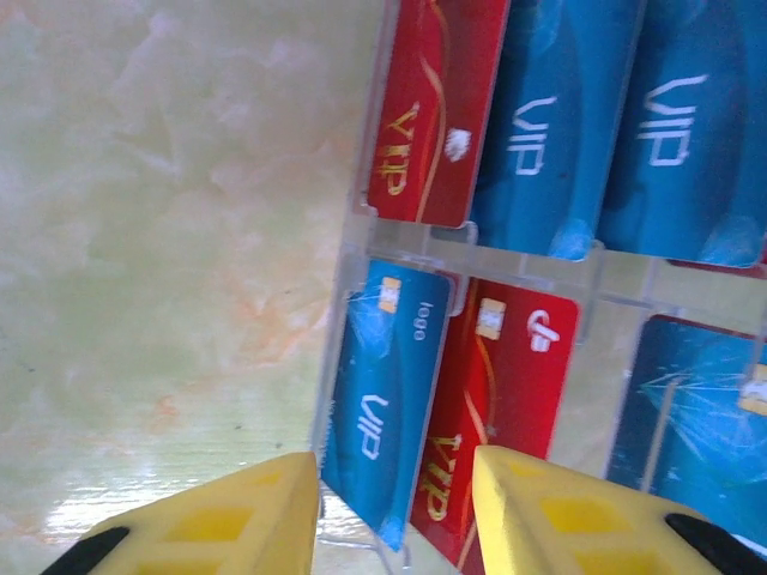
With pixel x increasing to the right, is the red card at (x=509, y=342)'s x-coordinate minus the image centre's x negative or positive?
a: negative b: positive
=> b
Is the pixel column number of the red card at (x=509, y=342) higher than that of the image's centre column?
a: yes b: no
=> a
